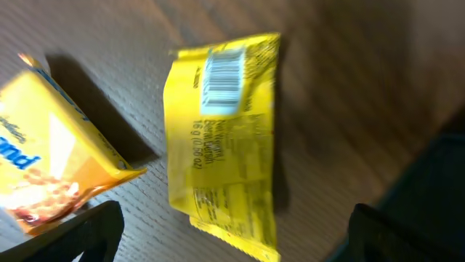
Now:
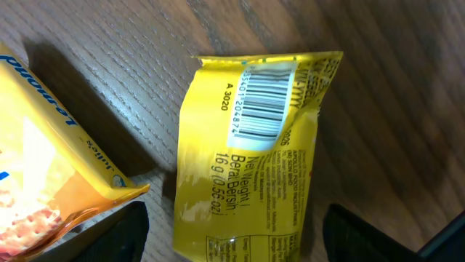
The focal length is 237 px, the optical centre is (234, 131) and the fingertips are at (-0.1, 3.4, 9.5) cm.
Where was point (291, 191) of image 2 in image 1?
[257, 146]
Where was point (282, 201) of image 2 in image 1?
[250, 155]
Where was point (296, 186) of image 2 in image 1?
[260, 142]
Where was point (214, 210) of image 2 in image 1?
[197, 165]
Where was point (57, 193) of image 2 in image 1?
[75, 172]
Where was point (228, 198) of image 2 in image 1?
[206, 154]
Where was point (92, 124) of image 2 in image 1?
[101, 122]
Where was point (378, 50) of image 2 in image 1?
[320, 31]
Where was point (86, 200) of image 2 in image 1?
[98, 179]
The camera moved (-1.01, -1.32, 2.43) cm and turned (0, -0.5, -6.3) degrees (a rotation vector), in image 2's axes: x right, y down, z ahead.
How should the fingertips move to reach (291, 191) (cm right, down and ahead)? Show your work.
Same point in image 1: (257, 146)
Lens distortion: small
Without the rotation = (257, 146) rotated by (0, 0.5, 6.3) degrees = (257, 149)
Parallax in y = 149 - 191 = -42 px
Pixels from centre = 149 - 131 = 18 px
Depth = (focal length * move down - pixels from centre * move ahead) / parallax = (237 * (-1.32) - 18 * 2.43) / (-42) = (-312.84 - 43.74) / (-42) = -356.58 / (-42) = 8.5 cm
Right of the camera = (x - centre x) * depth / focal length = (291 - 234) * 8.5 / 237 = 2.0 cm
Down from the camera = (y - centre y) * depth / focal length = (191 - 131) * 8.5 / 237 = 2.2 cm
From the fingertips = (right, down, depth) - fingertips = (2.0, 2.2, 8.5) - (-0.1, 3.4, 9.5) = (2.1, -1.2, -1.0) cm
Between the fingers? maybe
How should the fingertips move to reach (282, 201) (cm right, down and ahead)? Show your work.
Same point in image 1: (250, 155)
Lens distortion: small
Without the rotation = (250, 155) rotated by (0, 0.5, 6.3) degrees = (249, 157)
Parallax in y = 157 - 201 = -44 px
Pixels from centre = 157 - 131 = 26 px
Depth = (focal length * move down - pixels from centre * move ahead) / parallax = (237 * (-1.32) - 26 * 2.43) / (-44) = (-312.84 - 63.18) / (-44) = -376.02 / (-44) = 8.5 cm
Right of the camera = (x - centre x) * depth / focal length = (282 - 234) * 8.5 / 237 = 1.7 cm
Down from the camera = (y - centre y) * depth / focal length = (201 - 131) * 8.5 / 237 = 2.5 cm
From the fingertips = (right, down, depth) - fingertips = (1.7, 2.5, 8.5) - (-0.1, 3.4, 9.5) = (1.8, -0.9, -1.0) cm
Between the fingers? maybe
